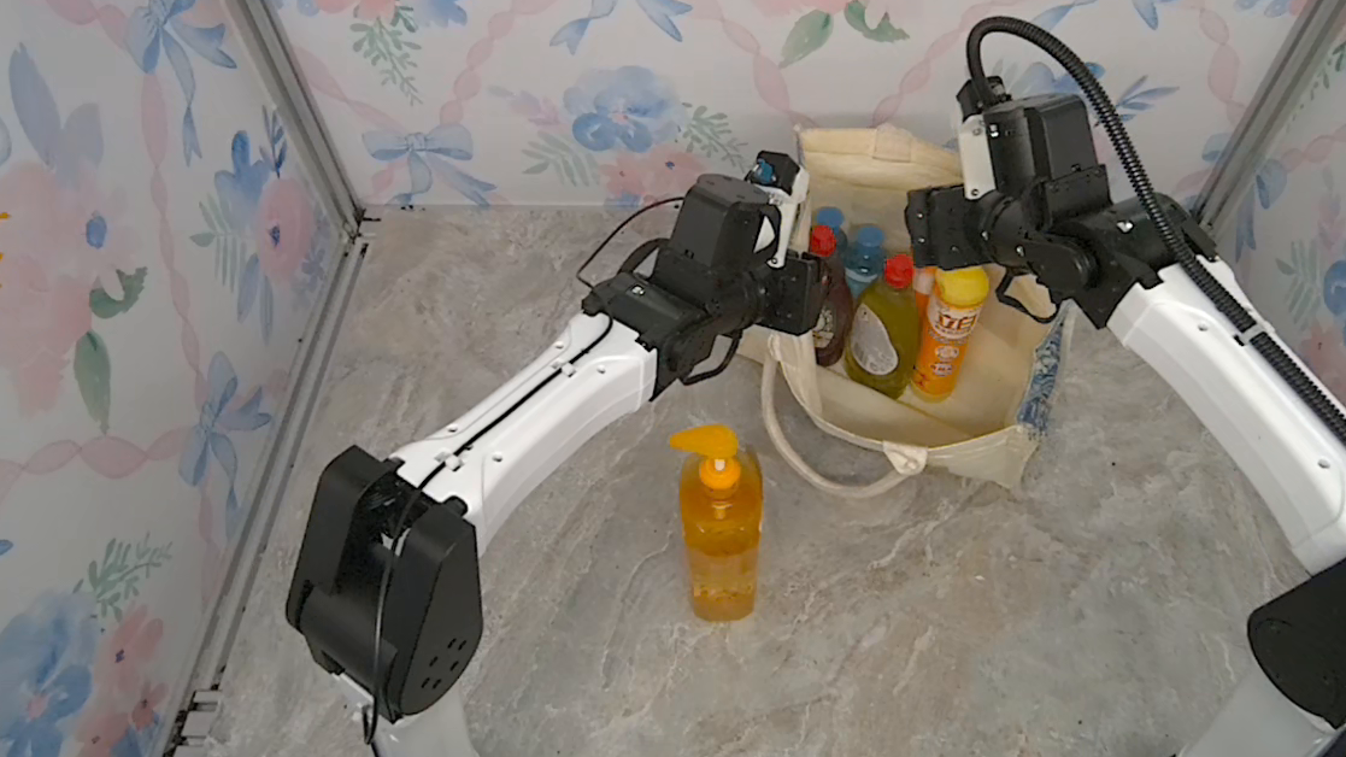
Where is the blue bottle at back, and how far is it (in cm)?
(862, 259), 100.7 cm
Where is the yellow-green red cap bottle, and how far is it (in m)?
(883, 336), 0.963 m
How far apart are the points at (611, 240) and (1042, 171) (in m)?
0.332
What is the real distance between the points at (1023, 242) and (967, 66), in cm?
13.9
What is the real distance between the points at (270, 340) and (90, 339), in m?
0.325
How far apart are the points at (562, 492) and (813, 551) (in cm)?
27.7
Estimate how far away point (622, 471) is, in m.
0.993
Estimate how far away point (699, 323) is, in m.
0.630
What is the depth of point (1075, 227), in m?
0.563
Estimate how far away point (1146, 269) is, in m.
0.540
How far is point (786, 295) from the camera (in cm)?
76.1
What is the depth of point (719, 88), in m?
1.126
